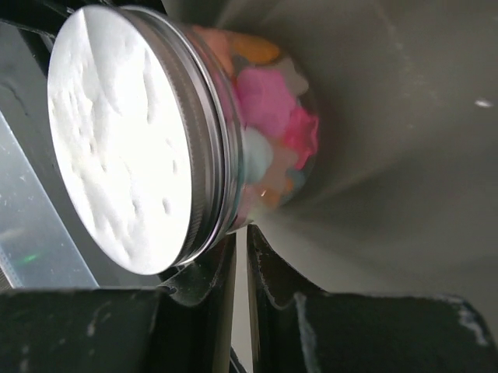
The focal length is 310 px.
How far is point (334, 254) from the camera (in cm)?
14.2
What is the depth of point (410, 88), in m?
0.101
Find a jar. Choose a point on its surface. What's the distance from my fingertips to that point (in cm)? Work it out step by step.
Where the fingertips would meet: pixel (241, 230), depth ≈ 14.9 cm
Jar: pixel (184, 124), depth ≈ 7.2 cm
Ahead = object depth − fingertip depth = 7.2 − 14.9 = -7.7 cm
Right of the fingertips ≈ -1.2 cm
Down from the fingertips ≈ -3.5 cm
Total distance = √(ahead² + right² + down²) = √((-7.7)² + (-1.2)² + (-3.5)²) = 8.5 cm
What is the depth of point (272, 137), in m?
0.098
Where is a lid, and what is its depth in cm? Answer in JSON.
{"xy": [128, 126], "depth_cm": 8.4}
